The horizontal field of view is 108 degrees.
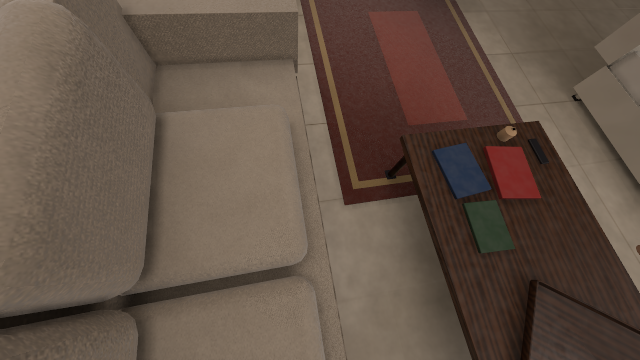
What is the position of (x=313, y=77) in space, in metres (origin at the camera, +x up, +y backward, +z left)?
(0.842, -1.923, 0.053)

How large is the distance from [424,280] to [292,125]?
1.207m

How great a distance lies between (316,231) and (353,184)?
2.123 ft

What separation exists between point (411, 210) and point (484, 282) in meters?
0.606

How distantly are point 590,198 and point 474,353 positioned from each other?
5.628 feet

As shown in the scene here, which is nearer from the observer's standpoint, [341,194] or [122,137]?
[122,137]

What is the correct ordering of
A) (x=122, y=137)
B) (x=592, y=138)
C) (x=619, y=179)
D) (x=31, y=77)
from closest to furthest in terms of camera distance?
(x=31, y=77)
(x=122, y=137)
(x=619, y=179)
(x=592, y=138)

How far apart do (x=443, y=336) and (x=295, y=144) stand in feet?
4.448

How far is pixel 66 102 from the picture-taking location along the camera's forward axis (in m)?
0.544

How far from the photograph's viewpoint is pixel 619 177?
1.857 metres

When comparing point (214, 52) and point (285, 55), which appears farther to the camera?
point (285, 55)

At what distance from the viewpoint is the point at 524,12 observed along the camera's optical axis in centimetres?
254.0

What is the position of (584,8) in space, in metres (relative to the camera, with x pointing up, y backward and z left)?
(1.965, -2.683, -3.031)

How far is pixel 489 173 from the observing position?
1257 mm

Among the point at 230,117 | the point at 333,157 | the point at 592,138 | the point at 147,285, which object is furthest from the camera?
the point at 592,138

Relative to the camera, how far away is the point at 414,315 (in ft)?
4.439

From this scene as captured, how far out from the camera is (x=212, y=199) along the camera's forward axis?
0.893 metres

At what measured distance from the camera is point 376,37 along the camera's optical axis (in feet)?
7.050

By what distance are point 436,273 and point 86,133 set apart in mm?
1714

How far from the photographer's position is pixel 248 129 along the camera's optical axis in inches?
40.05

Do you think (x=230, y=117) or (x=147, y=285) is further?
(x=230, y=117)

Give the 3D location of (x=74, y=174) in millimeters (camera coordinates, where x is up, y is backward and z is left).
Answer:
(13, -536, 562)

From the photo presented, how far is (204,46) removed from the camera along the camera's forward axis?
1210 millimetres
